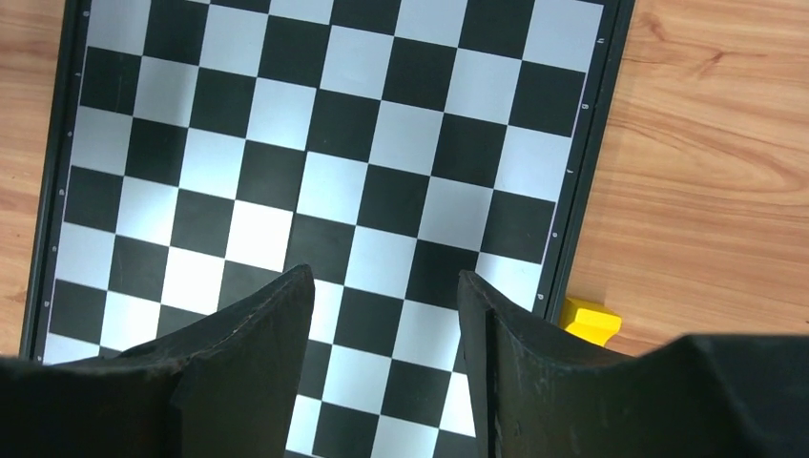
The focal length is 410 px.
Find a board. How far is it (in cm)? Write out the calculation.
Position in the image: (315, 191)
Opposite edges: (46, 175), (574, 244)
Span in pixels = sqrt((574 - 46)^2 + (244 - 175)^2) = 532 px
Physical span: about 31.7 cm
Depth = focal length * physical span / span in pixels = 410 * 31.7 / 532 = 24.4 cm
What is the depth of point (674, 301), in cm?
24.3
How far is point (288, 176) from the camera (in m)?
0.235
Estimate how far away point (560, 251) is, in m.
0.229
